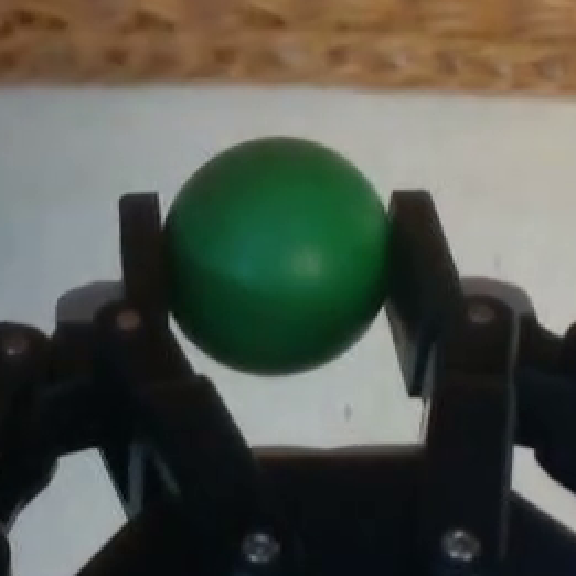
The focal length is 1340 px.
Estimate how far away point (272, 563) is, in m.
0.135
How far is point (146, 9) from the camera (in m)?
0.311
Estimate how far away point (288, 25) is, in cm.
31.1
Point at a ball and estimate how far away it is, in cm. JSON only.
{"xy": [279, 230], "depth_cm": 19.7}
